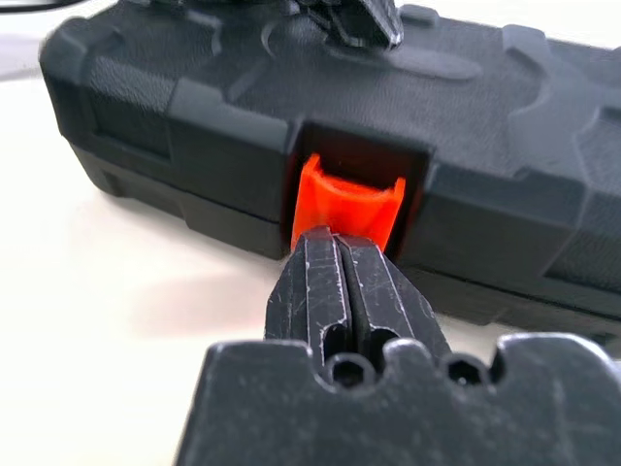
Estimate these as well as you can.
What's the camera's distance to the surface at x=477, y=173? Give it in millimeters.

Roughly 96 millimeters from the viewpoint.

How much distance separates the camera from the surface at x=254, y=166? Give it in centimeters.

About 11.0 centimeters.

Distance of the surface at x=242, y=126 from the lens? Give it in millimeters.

About 106 millimeters.

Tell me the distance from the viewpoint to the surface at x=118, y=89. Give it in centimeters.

Roughly 11.5 centimeters.

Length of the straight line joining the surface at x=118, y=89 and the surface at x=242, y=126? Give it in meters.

Around 0.042 meters, point to point.

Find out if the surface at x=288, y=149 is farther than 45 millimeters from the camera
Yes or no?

yes

